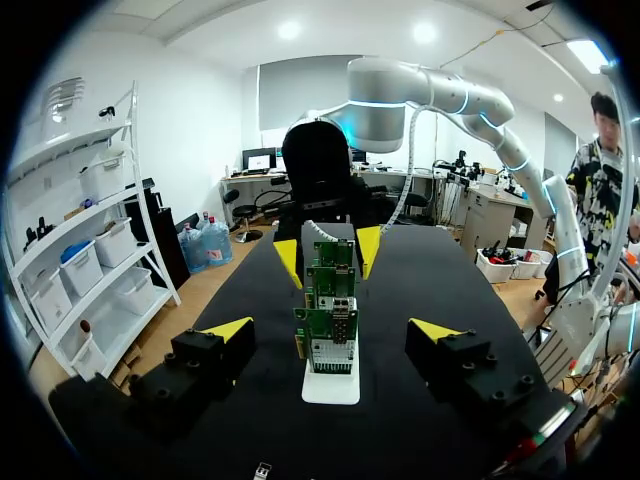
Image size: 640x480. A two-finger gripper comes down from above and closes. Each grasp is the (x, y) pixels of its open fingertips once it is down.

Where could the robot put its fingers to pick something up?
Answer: [[293, 317], [362, 327]]

